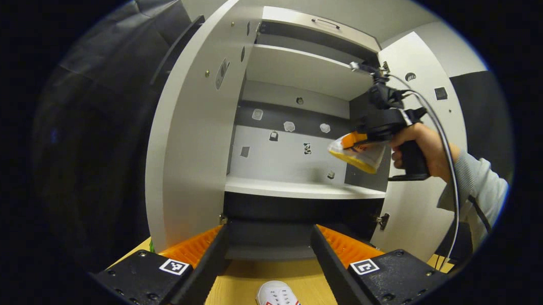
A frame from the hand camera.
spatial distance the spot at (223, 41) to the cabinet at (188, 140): 120 millimetres
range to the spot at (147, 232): 552 millimetres
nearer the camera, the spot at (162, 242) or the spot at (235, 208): The spot at (162, 242)
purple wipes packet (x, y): No purple wipes packet in this image
